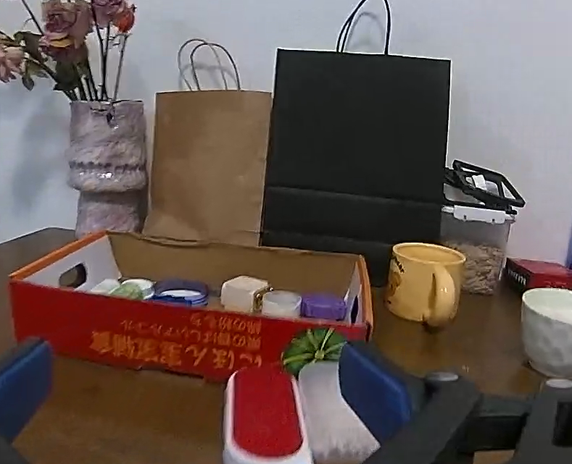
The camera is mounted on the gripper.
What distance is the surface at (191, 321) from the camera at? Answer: 438 millimeters
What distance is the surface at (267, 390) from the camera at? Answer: 393 millimeters
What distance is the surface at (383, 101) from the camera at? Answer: 724 millimeters
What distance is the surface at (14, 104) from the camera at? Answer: 956 millimeters
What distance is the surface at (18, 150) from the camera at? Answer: 975 millimeters
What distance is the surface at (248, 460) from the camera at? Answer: 315 millimeters
